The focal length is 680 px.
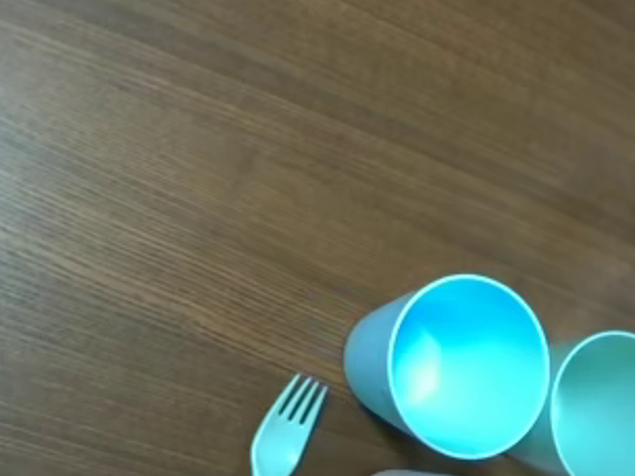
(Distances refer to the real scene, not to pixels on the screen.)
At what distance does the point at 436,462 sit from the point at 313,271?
0.122m

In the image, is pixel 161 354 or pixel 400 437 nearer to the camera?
pixel 161 354

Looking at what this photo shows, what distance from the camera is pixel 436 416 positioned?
33.3cm

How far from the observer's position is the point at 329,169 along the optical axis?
0.366 metres

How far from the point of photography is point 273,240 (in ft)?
1.149

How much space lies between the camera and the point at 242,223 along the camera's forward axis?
0.347 m

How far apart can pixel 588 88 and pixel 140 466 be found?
0.342 meters

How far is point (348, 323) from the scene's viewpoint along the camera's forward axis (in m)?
0.355

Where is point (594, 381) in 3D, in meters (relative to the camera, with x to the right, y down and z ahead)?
(0.142, 0.074, 0.344)

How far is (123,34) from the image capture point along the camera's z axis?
0.344 meters

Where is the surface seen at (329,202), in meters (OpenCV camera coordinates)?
(0.007, -0.019, 0.363)

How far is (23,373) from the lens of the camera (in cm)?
30.5

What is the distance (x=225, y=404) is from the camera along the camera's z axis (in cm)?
33.0

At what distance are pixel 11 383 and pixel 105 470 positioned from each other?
0.059 m

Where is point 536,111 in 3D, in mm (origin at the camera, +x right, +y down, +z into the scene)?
(132, -76, 411)

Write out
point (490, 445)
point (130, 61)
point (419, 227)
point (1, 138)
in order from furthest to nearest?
point (419, 227)
point (130, 61)
point (1, 138)
point (490, 445)

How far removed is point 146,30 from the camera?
34.8 cm

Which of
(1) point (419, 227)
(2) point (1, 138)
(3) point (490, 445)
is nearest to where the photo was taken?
(3) point (490, 445)

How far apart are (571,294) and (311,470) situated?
18.5 centimetres

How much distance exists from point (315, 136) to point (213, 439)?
0.545ft

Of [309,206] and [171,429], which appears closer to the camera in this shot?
[171,429]

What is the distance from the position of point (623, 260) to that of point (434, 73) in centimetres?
16.3

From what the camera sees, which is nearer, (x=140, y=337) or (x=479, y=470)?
(x=140, y=337)
